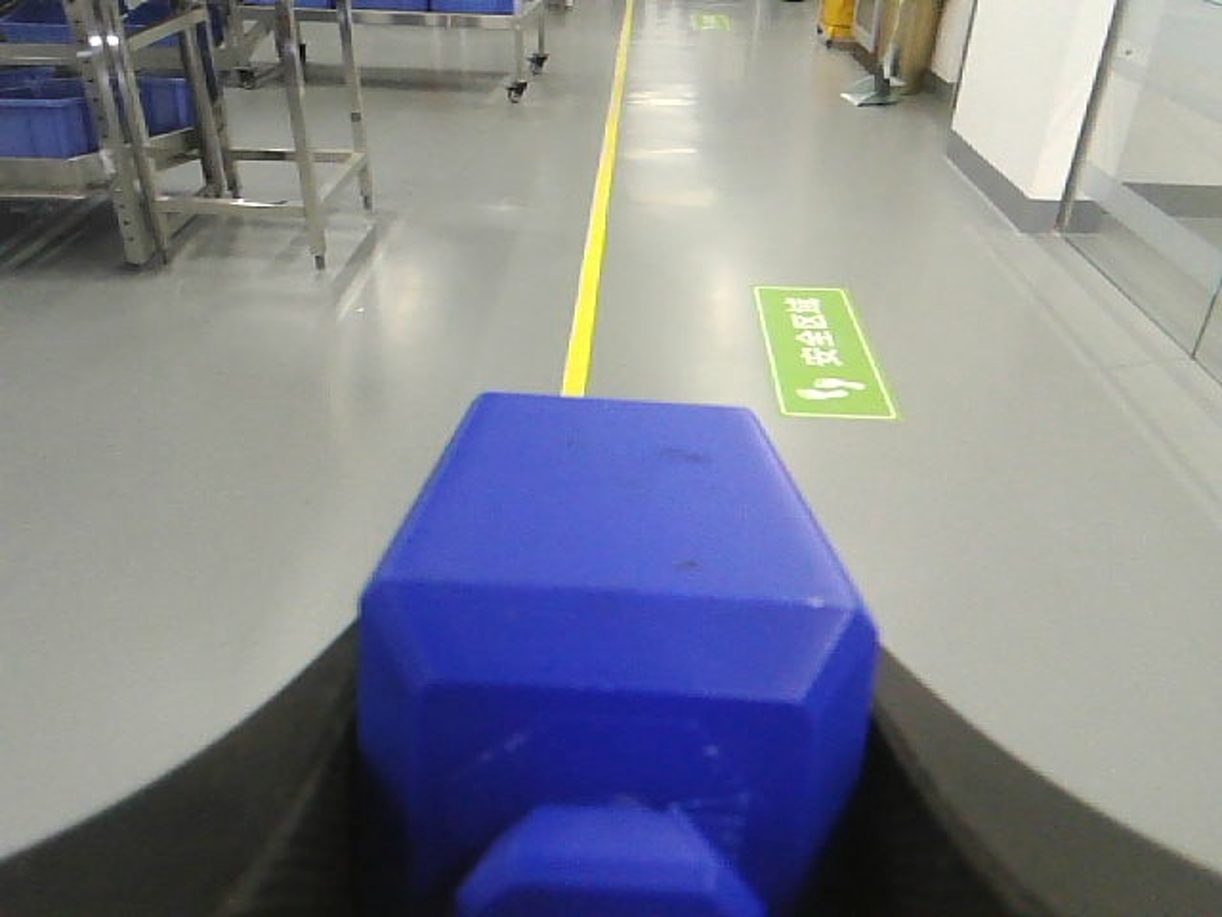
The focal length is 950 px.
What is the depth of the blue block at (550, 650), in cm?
8.4
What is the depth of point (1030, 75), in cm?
330.0
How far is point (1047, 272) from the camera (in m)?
2.976
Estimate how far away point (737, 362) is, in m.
2.389
